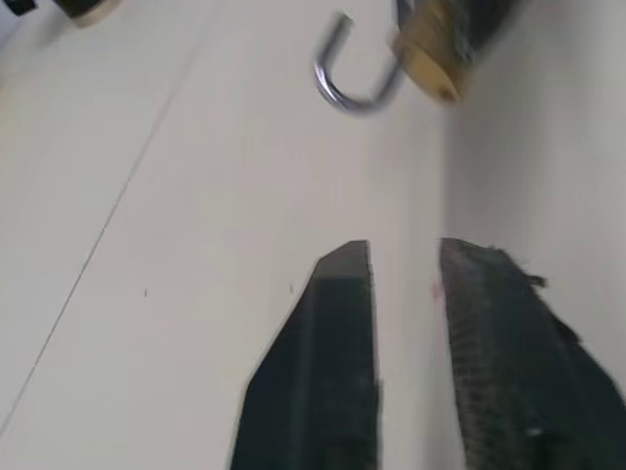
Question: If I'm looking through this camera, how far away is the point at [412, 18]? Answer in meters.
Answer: 0.138 meters

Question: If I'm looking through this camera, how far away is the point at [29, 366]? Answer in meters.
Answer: 0.311 meters

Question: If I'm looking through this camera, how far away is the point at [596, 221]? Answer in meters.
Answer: 0.188 meters

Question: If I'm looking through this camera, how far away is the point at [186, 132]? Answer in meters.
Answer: 0.364 meters

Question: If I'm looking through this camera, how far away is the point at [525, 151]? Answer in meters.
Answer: 0.218 meters

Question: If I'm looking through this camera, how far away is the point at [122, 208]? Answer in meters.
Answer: 0.350 meters

